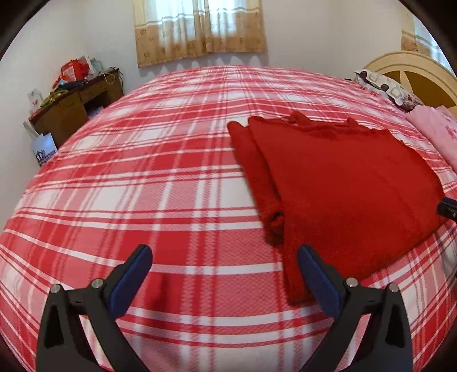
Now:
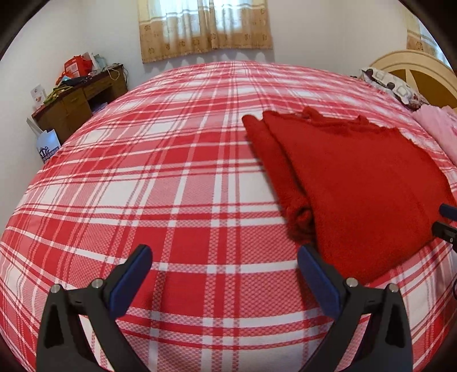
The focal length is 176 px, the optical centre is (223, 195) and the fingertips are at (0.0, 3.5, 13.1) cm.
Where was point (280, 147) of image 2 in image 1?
[261, 153]
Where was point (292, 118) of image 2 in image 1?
[278, 123]
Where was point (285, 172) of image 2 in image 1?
[264, 178]
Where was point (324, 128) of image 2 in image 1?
[310, 132]
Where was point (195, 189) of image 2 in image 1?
[179, 194]
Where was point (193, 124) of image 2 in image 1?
[182, 131]
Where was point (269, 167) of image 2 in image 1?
[250, 173]
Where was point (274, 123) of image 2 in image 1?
[257, 129]
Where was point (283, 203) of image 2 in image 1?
[259, 208]
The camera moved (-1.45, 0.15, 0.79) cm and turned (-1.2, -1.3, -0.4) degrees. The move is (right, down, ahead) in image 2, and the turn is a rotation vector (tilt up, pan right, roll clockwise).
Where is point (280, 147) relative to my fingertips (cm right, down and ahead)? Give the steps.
Match in image 1: (261, 153)
Lens distortion: too large to triangulate
Depth by eye ≈ 16.5 cm
Right of the camera ≈ 5.8 cm
Down from the camera ≈ -4.8 cm
From the fingertips = (right, down, depth) − fingertips = (5.8, -4.8, 16.5) − (0.0, 3.5, 13.1) = (5.8, -8.3, 3.4) cm
Between the fingers? no
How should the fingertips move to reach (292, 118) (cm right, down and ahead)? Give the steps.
Match in image 1: (278, 123)
Lens distortion: too large to triangulate
Depth by eye ≈ 23.0 cm
Right of the camera ≈ 10.4 cm
Down from the camera ≈ -11.6 cm
From the fingertips = (right, down, depth) − fingertips = (10.4, -11.6, 23.0) − (0.0, 3.5, 13.1) = (10.4, -15.1, 9.9) cm
Between the fingers? no
